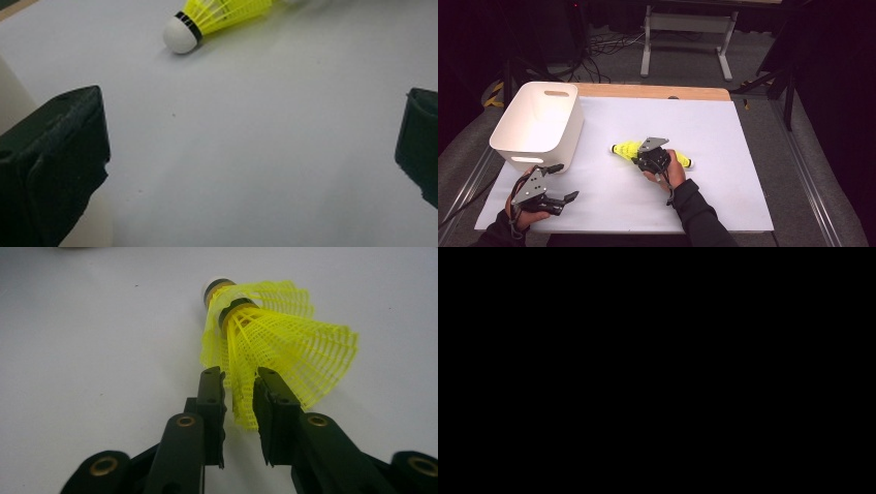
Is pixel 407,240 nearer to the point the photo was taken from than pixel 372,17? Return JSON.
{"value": true}
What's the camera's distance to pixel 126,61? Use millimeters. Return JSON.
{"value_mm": 264}
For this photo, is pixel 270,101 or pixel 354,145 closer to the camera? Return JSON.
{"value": "pixel 354,145"}
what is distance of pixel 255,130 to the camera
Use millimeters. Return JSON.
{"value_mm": 187}
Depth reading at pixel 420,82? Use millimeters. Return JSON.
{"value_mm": 188}
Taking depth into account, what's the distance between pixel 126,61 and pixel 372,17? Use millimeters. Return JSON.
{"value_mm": 193}
